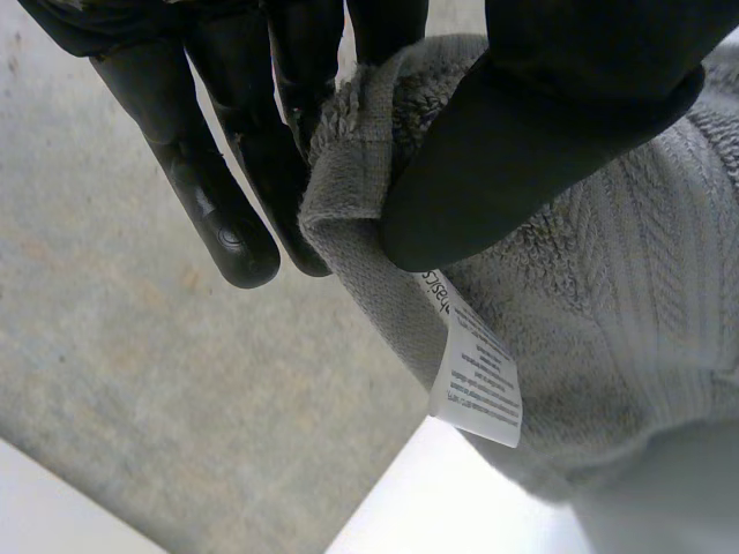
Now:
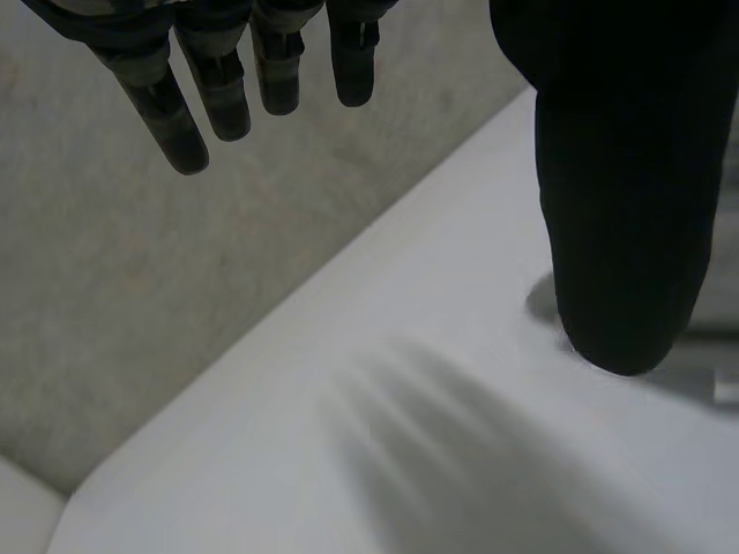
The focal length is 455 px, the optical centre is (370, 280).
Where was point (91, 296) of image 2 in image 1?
[271, 436]
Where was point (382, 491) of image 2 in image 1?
out of view
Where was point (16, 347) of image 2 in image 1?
[222, 490]
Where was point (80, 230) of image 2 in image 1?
[255, 382]
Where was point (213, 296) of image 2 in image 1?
[368, 417]
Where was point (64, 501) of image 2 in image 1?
out of view
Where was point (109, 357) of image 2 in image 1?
[292, 487]
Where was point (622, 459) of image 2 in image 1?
out of view
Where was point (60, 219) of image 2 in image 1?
[240, 377]
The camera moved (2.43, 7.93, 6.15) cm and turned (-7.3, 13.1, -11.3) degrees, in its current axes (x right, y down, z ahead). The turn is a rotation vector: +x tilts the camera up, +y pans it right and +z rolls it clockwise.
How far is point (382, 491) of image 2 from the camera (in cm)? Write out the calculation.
Match in image 1: out of view, so can't triangulate
Depth ≈ 27.3 cm
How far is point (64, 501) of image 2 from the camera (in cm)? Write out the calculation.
Match in image 1: out of view, so can't triangulate
Depth ≈ 57.1 cm
